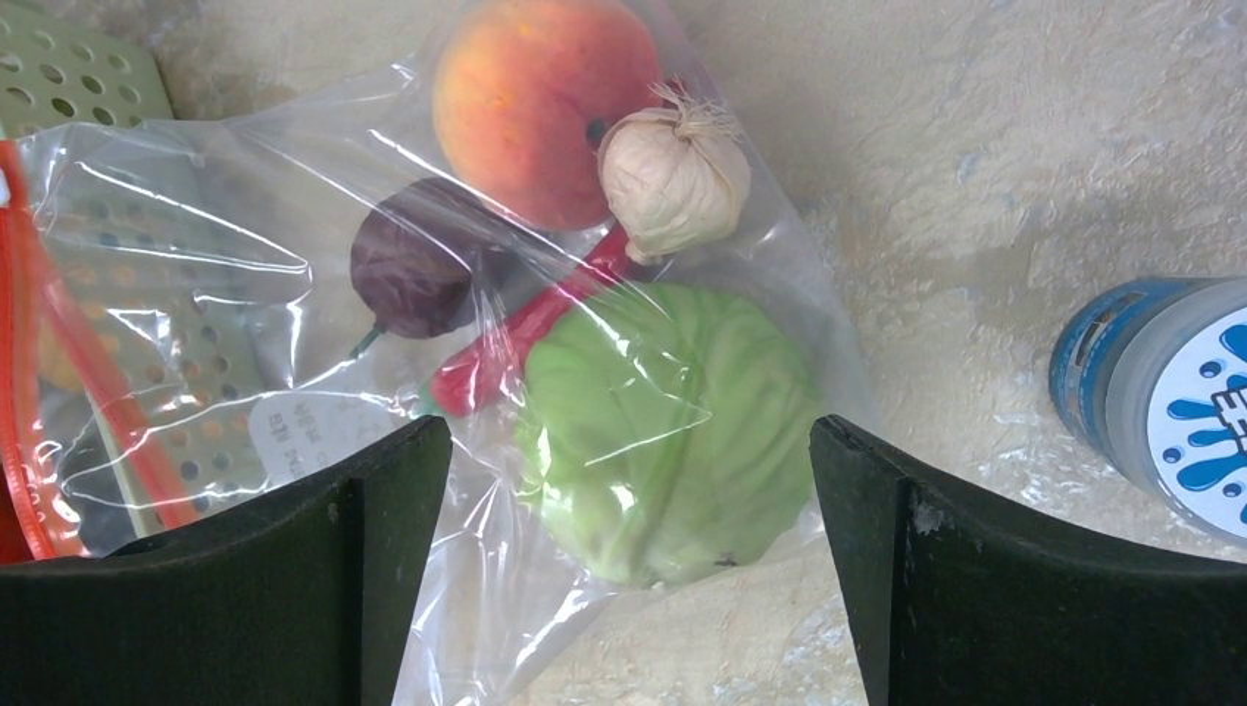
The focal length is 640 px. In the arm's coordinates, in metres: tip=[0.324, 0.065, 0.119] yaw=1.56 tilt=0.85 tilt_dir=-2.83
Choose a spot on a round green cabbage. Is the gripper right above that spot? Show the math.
Round green cabbage: at (668, 415)
Spot straight below the gripper: (676, 401)
Offset right in the image: about -0.002 m
Offset up in the image: about -0.004 m
Image right, in the arm's axes = (cos(yaw), sin(yaw)) = (cos(1.56), sin(1.56)) = (0.011, 1.000)
Image up, in the arm's axes = (-sin(yaw), cos(yaw)) = (-1.000, 0.011)
Move = offset right * image right + offset up * image up = -0.002 * (0.011, 1.000) + (-0.004) * (-1.000, 0.011) = (0.004, -0.002) m
Target = tip + move = (0.324, 0.065) + (0.004, -0.002) = (0.328, 0.063) m
Length of the move = sqrt(0.004^2 + (-0.002)^2) = 0.004 m
Lined up (within 0.02 m)? 0.004 < 0.02, so yes
